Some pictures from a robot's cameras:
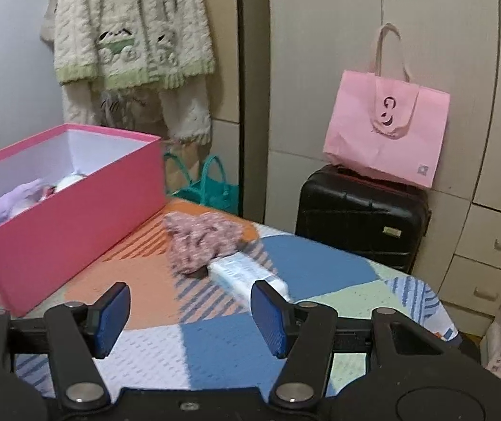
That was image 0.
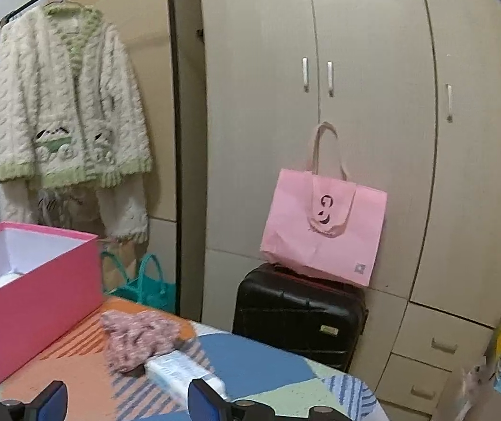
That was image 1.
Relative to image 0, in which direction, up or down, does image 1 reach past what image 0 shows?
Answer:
Up.
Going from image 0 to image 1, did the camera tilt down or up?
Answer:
Up.
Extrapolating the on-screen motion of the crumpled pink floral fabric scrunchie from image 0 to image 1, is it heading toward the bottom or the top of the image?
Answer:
The bottom.
